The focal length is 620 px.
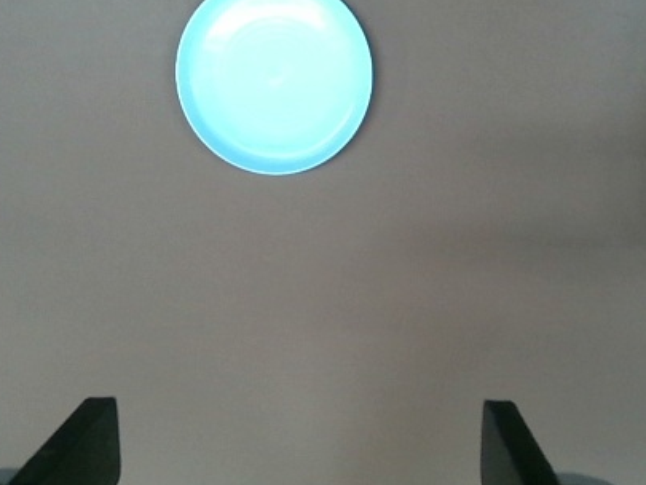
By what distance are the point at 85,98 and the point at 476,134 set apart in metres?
0.385

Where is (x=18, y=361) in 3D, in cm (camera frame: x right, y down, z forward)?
(-34.0, 13.2, 70.5)

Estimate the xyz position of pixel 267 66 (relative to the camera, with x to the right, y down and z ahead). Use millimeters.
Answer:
(-53, -166, 575)

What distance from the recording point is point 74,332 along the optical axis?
0.687 m

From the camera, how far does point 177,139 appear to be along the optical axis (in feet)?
2.005

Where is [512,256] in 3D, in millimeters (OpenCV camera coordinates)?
(189, 13, 611)

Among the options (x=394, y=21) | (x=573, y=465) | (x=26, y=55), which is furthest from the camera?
(x=573, y=465)

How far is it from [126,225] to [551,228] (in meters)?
0.428

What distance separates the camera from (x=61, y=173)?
0.634m

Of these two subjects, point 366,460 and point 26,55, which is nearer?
point 26,55

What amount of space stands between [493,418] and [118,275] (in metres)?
0.576

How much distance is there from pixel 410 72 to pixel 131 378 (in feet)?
1.458

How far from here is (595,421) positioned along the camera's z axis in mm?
655

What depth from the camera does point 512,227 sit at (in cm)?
60.3

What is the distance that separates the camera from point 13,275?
2.211 feet

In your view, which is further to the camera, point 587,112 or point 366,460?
point 366,460

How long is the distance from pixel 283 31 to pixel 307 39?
0.92 inches

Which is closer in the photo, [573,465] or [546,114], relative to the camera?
[546,114]

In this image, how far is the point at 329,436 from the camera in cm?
69.2

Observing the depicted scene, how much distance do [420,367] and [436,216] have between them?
0.165 meters

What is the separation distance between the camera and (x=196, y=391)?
0.693 metres

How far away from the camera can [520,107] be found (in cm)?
56.8

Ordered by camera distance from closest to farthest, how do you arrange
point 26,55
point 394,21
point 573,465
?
point 394,21, point 26,55, point 573,465
